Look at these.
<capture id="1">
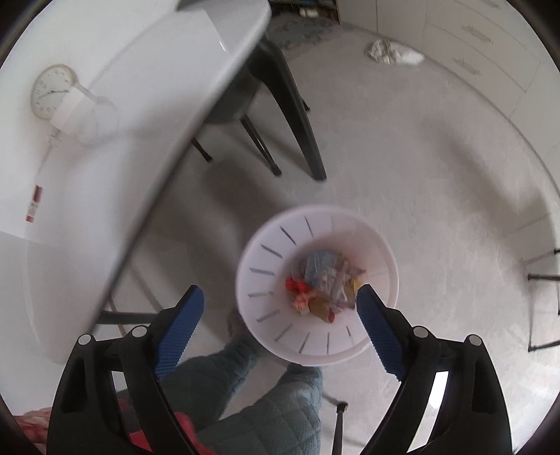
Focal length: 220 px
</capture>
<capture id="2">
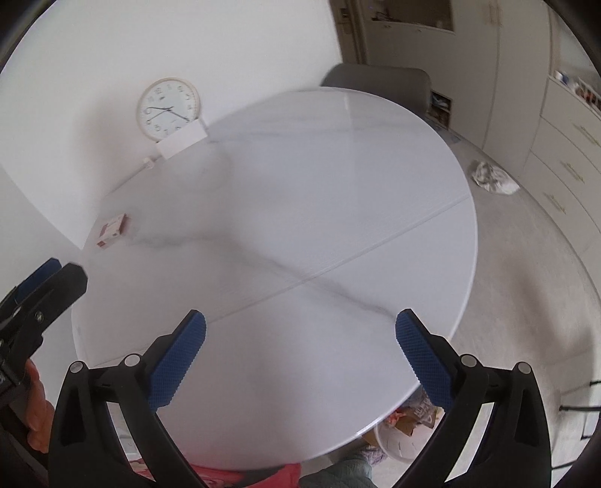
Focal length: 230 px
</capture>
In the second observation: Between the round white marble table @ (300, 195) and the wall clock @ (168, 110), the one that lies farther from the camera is the wall clock.
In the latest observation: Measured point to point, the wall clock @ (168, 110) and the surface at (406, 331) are 0.949 m apart.
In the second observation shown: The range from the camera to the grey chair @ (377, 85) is 0.671 m.
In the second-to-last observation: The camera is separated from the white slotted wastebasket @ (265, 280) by 0.411 m.
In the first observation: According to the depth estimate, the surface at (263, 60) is 0.335 m from the camera.
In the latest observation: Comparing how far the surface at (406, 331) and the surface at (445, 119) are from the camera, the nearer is the surface at (406, 331).
